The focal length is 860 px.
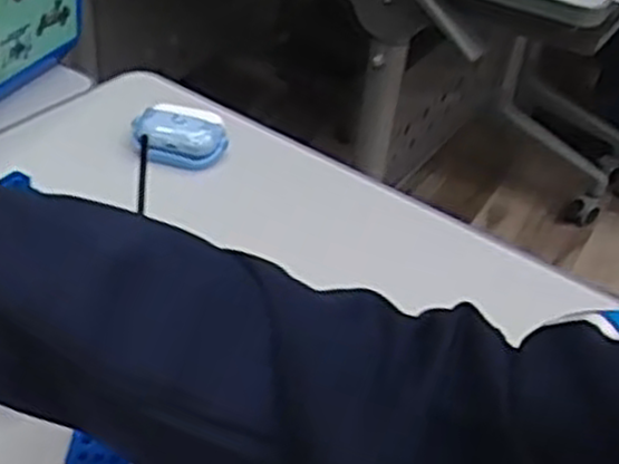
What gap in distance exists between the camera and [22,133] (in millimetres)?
643

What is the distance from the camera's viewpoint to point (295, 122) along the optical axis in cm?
198.0

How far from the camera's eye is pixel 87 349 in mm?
282

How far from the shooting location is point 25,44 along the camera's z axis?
2.168 feet

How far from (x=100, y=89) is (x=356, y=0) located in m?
0.531

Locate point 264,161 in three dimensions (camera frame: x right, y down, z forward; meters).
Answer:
(-0.033, -0.052, 0.638)

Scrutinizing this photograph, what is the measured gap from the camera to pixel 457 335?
1.131 ft

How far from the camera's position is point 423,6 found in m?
1.037

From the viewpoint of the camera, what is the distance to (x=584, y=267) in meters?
1.611

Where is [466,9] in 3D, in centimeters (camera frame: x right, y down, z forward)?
(17.6, -25.1, 102.2)

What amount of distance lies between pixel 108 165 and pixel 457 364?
391 mm

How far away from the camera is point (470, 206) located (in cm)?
188.4

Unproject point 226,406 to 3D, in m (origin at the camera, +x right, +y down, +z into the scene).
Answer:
(-0.029, 0.062, 0.301)

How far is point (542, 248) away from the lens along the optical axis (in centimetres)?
173.5

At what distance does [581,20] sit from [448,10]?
14.6 centimetres
